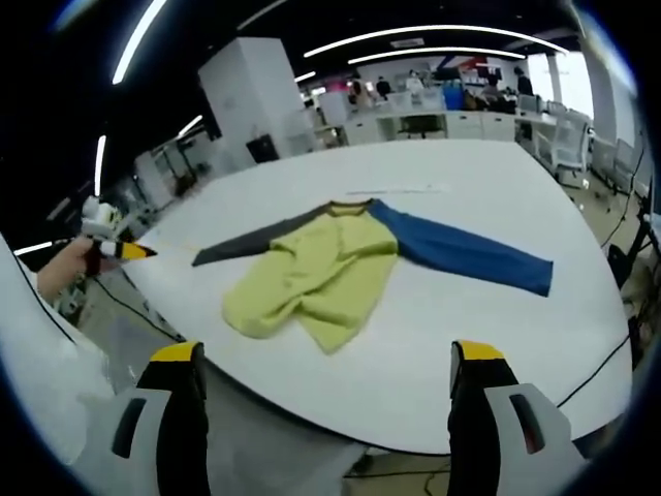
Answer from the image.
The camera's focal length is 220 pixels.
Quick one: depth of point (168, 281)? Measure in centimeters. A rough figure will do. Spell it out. Fifty-nine centimetres
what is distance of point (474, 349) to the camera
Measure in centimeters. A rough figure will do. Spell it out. Eight centimetres
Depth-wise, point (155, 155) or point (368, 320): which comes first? Point (368, 320)
